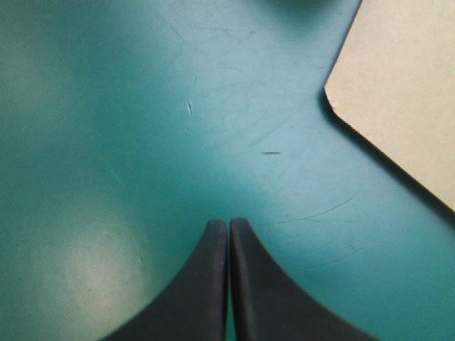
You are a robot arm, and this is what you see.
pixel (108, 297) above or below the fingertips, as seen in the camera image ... Below
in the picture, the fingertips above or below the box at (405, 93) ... Below
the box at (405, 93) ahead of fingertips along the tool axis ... 84 millimeters
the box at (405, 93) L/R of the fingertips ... Right
